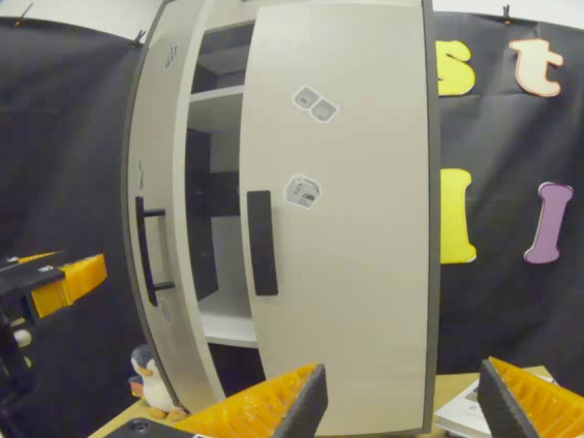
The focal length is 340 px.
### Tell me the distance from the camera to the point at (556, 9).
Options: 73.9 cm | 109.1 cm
73.9 cm

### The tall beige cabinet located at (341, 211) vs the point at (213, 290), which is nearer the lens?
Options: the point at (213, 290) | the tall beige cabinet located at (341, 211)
the tall beige cabinet located at (341, 211)

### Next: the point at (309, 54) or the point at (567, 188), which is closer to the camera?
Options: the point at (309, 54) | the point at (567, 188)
the point at (309, 54)

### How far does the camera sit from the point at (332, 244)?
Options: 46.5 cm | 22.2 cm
46.5 cm

